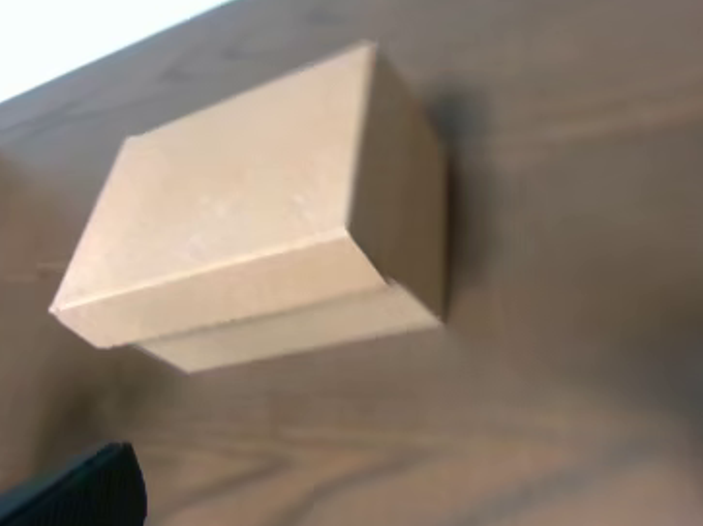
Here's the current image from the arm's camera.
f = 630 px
The box has a width of 0.16 meters.
In real life, the box is about 0.22 meters long.
